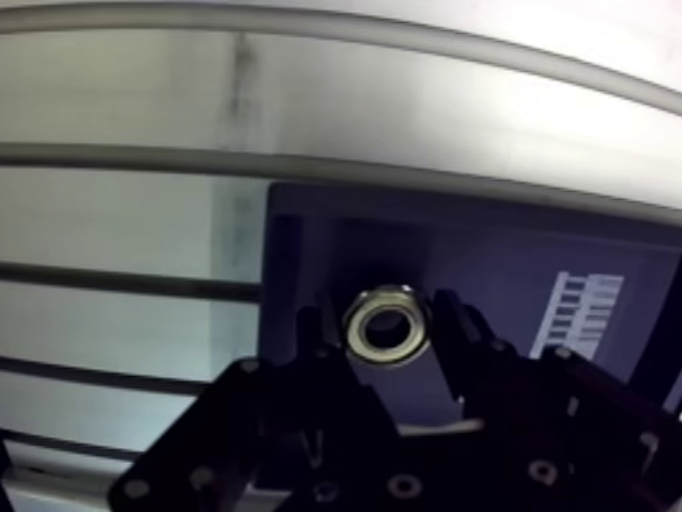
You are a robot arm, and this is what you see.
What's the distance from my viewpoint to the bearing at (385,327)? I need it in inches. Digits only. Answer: 7.3
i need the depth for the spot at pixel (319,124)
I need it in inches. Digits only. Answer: 6.7
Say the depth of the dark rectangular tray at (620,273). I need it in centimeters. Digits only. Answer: 20.2
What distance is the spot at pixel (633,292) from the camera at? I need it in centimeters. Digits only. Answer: 20.7
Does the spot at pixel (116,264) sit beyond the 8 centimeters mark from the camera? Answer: yes
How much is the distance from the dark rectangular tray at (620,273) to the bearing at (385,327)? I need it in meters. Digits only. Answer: 0.107
